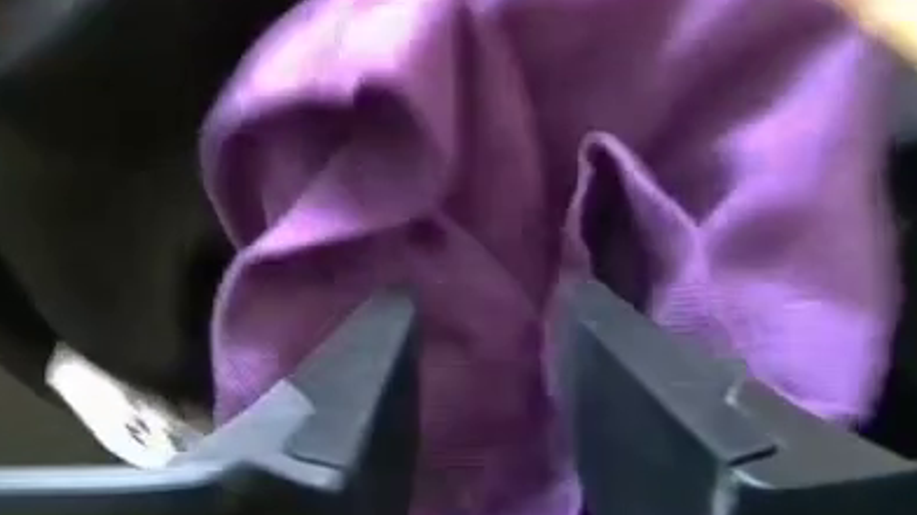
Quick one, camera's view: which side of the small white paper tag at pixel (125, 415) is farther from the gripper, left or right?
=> left
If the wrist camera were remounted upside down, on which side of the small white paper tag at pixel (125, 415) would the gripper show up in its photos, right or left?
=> left
